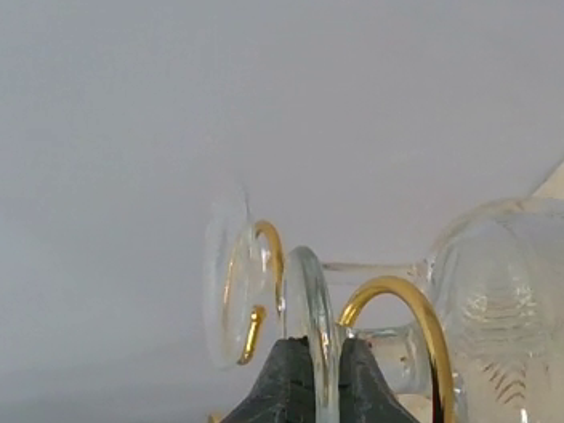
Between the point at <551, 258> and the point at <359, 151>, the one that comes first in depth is the point at <551, 258>.
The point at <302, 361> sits 12 centimetres from the camera.
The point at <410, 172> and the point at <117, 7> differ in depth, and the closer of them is the point at <117, 7>.
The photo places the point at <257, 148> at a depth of 51 centimetres.
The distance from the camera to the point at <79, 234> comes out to 56 centimetres.
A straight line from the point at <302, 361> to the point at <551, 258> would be 6 centimetres long.
